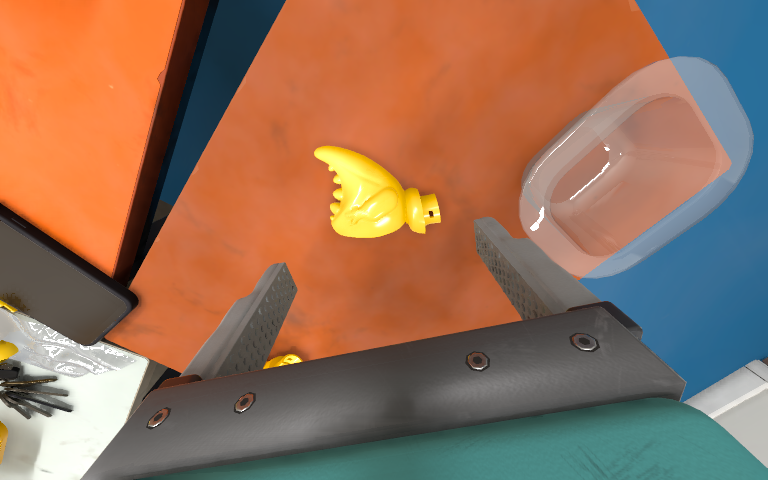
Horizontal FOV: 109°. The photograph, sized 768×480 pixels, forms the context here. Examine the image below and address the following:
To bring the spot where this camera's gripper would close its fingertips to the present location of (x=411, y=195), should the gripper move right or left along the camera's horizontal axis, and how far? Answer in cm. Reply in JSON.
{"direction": "right", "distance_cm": 2.1}

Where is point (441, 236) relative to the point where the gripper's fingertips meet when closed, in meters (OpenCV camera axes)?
(0.048, -0.012, 0.067)

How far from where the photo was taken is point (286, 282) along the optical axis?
0.15m

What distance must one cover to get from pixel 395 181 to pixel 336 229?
0.06m

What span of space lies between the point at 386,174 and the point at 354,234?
0.05m

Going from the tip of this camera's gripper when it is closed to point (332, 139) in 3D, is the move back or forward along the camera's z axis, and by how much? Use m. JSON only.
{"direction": "forward", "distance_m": 0.035}

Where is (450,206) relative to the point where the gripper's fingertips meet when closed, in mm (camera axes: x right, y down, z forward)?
(53, -35, 57)

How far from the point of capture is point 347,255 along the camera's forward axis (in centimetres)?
22.6

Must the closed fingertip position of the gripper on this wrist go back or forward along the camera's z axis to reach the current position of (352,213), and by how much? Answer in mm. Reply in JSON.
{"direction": "forward", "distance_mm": 32}

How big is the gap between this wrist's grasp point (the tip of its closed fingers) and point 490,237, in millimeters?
59

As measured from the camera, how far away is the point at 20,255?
0.691ft

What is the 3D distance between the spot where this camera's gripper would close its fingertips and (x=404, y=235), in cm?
7.0

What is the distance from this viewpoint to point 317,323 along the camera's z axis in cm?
25.7

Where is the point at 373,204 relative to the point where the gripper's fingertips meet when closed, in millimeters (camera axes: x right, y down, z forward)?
(-5, -33, 29)

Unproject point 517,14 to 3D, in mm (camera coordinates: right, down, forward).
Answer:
(77, -131, 159)

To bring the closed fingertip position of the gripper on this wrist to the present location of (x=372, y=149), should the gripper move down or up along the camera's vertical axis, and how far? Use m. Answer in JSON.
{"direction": "up", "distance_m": 0.072}

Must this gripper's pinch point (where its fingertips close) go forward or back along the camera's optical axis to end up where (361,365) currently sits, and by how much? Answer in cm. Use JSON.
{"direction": "back", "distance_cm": 9.1}

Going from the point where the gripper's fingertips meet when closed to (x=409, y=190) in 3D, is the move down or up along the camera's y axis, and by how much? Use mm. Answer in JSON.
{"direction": "up", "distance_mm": 45}

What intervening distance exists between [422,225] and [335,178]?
70mm

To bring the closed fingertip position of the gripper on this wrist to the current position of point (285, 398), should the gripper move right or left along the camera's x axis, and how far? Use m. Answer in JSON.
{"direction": "left", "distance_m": 0.019}
